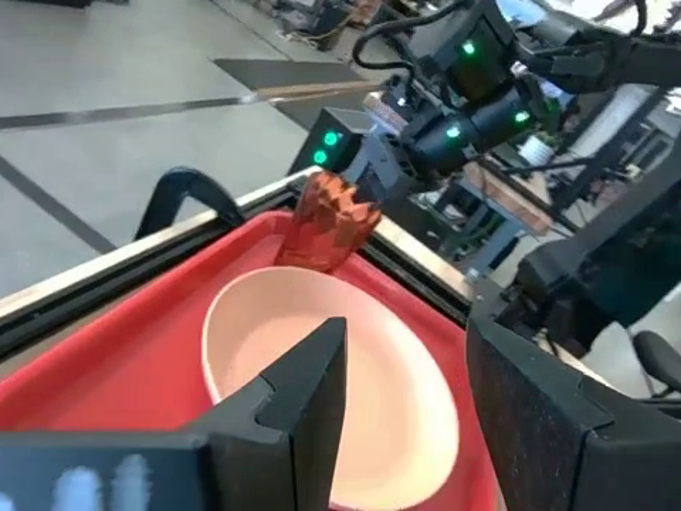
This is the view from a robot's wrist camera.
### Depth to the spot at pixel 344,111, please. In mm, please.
2578 mm

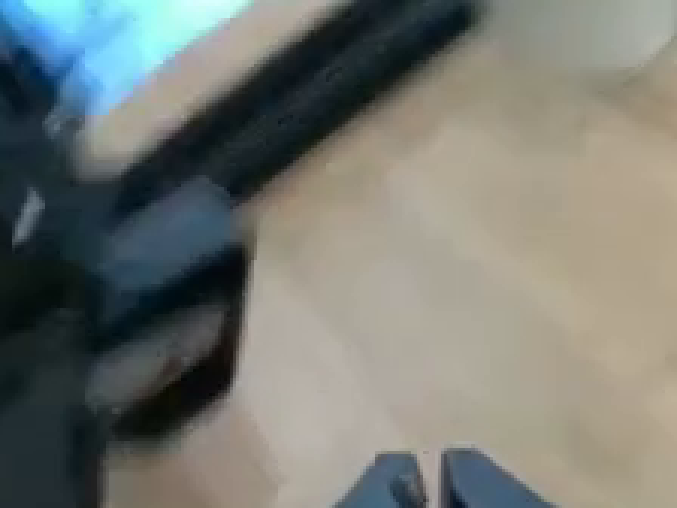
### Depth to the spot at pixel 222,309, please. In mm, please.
216 mm

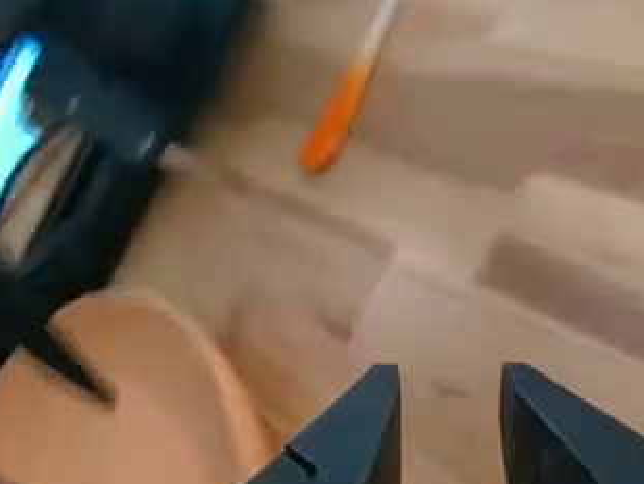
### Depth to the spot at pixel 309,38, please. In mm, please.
347 mm

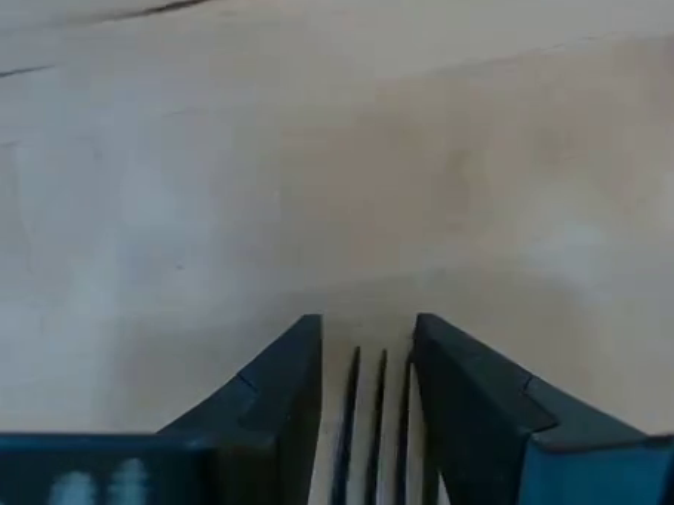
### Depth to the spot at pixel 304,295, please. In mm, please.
109 mm

